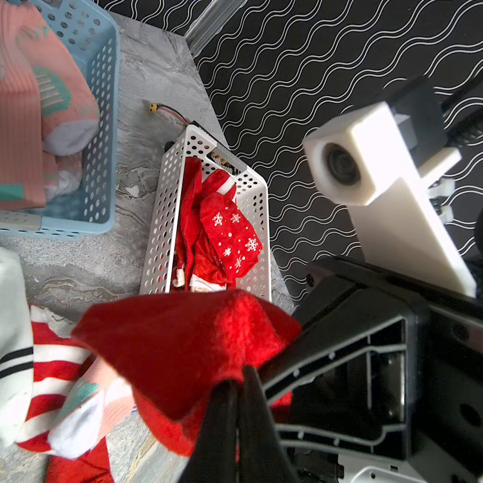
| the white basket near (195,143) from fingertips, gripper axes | left 0.074 m / up 0.004 m / forward 0.404 m |
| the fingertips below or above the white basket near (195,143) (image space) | below |
